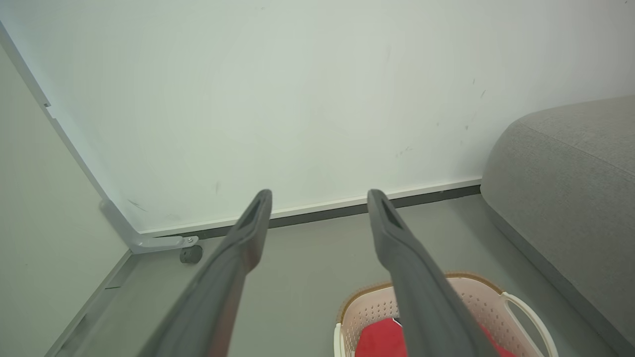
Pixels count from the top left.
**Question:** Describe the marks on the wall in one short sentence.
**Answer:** The wall has a few faint, dark scuff marks.

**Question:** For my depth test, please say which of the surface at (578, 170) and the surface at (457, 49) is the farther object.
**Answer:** The surface at (457, 49).

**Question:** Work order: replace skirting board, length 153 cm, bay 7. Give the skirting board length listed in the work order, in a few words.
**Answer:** 153 cm

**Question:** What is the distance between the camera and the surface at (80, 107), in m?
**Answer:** Roughly 0.573 m.

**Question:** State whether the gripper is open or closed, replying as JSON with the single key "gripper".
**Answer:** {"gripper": "open"}

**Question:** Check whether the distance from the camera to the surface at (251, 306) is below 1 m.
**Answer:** Yes.

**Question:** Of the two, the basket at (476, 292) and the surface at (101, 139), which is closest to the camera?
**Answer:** The basket at (476, 292).

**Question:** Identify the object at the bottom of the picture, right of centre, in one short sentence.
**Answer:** It is a pink basket with a tan rim and a pale handle.

